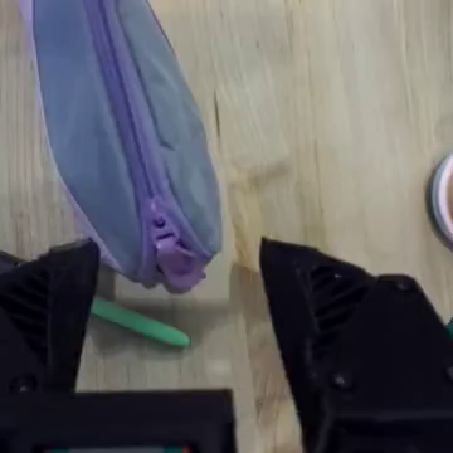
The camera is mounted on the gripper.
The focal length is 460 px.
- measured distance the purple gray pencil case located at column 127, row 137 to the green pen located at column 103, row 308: 119 mm
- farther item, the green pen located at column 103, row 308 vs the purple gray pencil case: the green pen
